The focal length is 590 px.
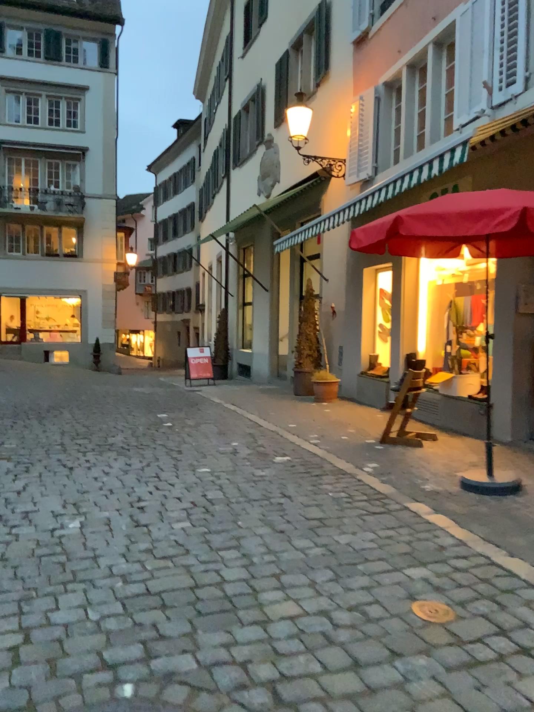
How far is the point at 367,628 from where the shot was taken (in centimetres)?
242

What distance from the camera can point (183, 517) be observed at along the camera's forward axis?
3717 millimetres

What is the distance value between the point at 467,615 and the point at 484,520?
1.26 m

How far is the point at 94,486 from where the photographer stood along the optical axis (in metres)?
4.33

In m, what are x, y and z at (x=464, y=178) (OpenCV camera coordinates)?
(1.43, -1.23, 4.25)

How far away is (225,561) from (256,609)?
52 cm

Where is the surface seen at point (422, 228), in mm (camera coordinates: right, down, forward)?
(1006, -770, 3781)

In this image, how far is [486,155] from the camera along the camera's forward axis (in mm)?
4062

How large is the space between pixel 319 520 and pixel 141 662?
180 cm

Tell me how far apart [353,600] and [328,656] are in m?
0.47

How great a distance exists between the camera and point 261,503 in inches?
160

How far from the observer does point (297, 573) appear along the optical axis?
292cm

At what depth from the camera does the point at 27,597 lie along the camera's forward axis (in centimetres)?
257

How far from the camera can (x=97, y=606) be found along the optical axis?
2.50 m

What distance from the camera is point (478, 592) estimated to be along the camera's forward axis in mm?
2787

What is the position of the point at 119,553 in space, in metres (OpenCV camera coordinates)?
(-0.77, 1.07, 3.08)
